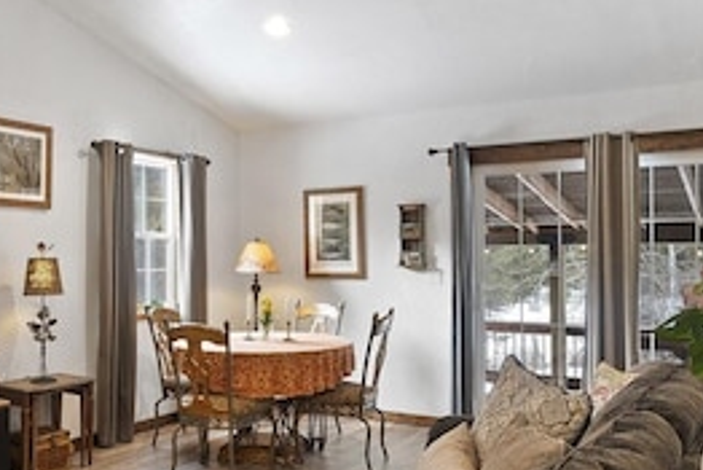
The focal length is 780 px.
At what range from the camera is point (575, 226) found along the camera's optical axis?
18.2 feet

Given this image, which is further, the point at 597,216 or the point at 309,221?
the point at 309,221

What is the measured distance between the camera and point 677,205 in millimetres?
5277

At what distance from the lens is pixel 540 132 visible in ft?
18.2

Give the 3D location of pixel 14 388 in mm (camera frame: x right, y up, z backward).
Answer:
(-1923, -870, -4216)

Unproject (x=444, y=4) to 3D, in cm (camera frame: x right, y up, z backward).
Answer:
(49, 130, -447)

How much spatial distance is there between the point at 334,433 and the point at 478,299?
4.66ft

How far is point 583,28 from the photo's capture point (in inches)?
182

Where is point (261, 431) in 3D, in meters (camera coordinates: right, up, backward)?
(-0.67, -1.41, -5.52)

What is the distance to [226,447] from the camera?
4851mm

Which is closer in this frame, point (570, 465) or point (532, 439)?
point (570, 465)

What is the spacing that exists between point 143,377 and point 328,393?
5.10 feet

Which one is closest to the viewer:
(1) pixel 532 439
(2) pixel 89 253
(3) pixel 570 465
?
(3) pixel 570 465

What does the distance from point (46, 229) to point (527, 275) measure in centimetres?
332

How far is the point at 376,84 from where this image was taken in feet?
18.2

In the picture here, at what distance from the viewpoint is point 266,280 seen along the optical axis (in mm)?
6540

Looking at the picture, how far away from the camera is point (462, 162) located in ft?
18.6

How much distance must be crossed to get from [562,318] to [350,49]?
7.69 ft

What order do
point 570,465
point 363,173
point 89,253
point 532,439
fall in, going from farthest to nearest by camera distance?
1. point 363,173
2. point 89,253
3. point 532,439
4. point 570,465

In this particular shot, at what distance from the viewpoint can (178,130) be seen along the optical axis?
19.3ft

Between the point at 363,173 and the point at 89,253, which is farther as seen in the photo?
the point at 363,173

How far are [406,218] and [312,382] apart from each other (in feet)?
6.05

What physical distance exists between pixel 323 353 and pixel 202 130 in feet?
8.05
